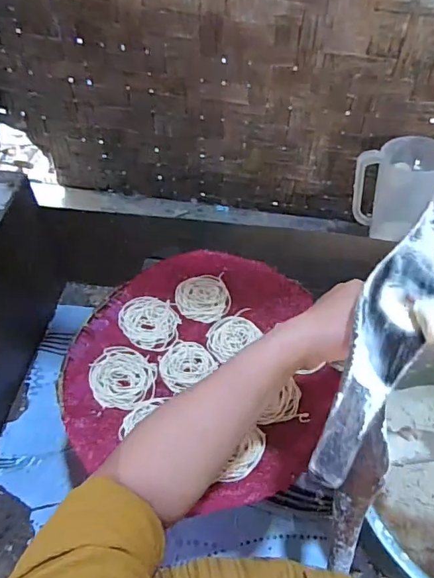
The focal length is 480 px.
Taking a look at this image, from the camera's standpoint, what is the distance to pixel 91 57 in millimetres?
807

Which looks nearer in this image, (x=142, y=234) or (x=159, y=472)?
(x=159, y=472)

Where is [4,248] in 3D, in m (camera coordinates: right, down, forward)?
(-0.306, -0.055, 0.726)

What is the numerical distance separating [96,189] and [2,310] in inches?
15.09

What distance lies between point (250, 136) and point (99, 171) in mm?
318

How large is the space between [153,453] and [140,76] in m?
0.647

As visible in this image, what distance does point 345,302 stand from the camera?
0.372 metres

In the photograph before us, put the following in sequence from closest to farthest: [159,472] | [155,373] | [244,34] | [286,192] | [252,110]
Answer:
[159,472] < [155,373] < [244,34] < [252,110] < [286,192]

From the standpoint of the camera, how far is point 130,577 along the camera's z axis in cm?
28.4

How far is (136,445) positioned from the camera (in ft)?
1.211

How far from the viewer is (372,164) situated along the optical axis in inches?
30.81

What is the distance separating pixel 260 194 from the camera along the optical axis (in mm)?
944

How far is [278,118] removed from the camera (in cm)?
82.4

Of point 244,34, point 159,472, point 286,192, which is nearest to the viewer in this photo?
point 159,472

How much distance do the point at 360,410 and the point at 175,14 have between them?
64.8 cm

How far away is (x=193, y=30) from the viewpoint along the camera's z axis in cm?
73.6

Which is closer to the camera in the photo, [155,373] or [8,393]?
[155,373]

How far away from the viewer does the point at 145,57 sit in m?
0.787

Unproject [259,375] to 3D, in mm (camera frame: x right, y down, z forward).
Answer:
(34, 69, 372)

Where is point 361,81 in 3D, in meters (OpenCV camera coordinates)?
(0.219, -0.308, 0.747)

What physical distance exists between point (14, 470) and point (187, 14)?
0.695 m

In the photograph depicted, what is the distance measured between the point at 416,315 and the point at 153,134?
677 millimetres
